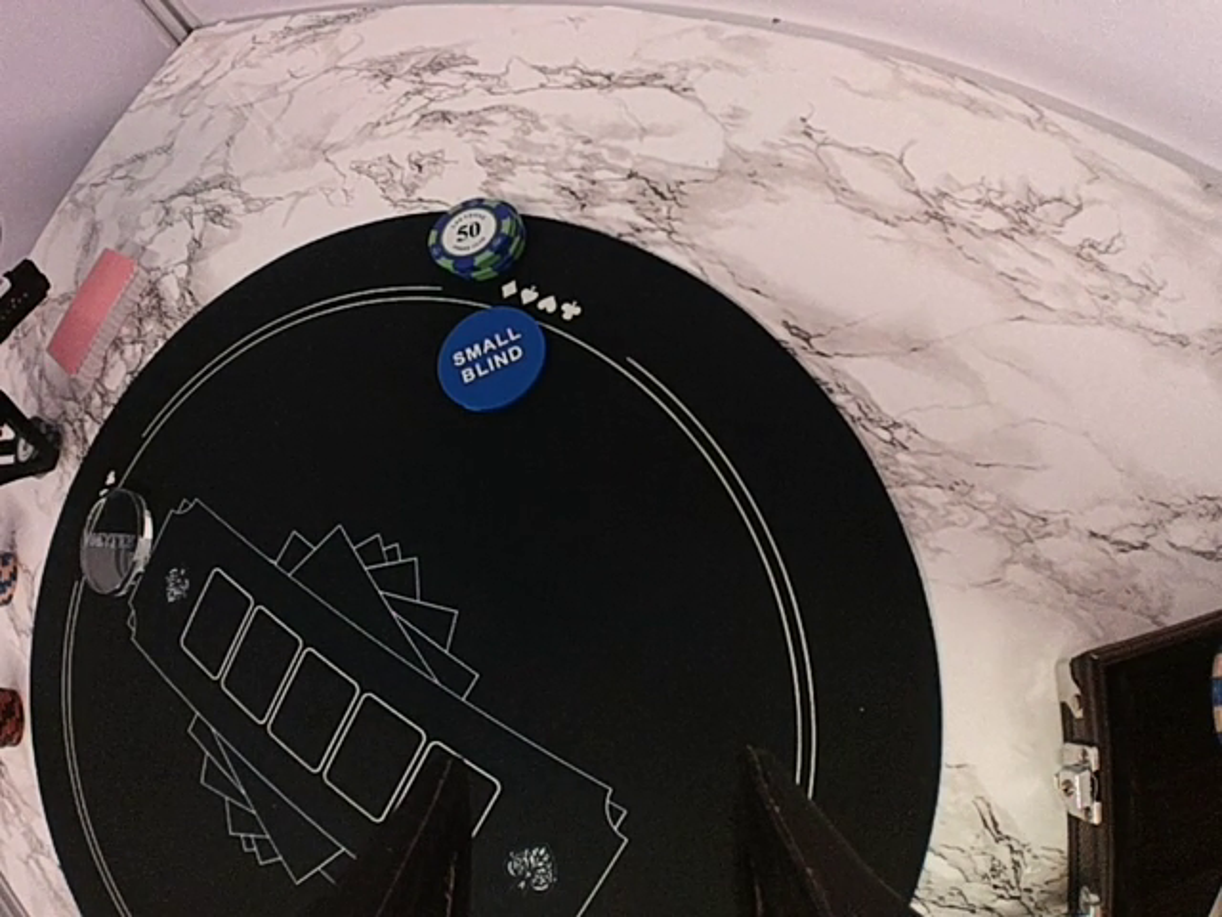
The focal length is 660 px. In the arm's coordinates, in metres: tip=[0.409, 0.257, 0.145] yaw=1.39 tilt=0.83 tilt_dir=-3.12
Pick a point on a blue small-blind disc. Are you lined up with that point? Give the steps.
Blue small-blind disc: at (489, 362)
Going straight down, the gripper lands at: (682, 730)
Offset right in the image ≈ -0.074 m
Offset up in the image ≈ 0.149 m
Image right, in the arm's axes = (cos(yaw), sin(yaw)) = (cos(1.39), sin(1.39)) = (0.180, 0.984)
Image up, in the arm's axes = (-sin(yaw), cos(yaw)) = (-0.984, 0.180)
Move = offset right * image right + offset up * image up = -0.074 * (0.180, 0.984) + 0.149 * (-0.984, 0.180) = (-0.160, -0.046) m
New position = tip + move = (0.409, 0.257) + (-0.160, -0.046) = (0.249, 0.211) m
Length of the move = sqrt((-0.160)^2 + (-0.046)^2) = 0.166 m
Lined up (within 0.02 m)? 0.166 >= 0.02, so no
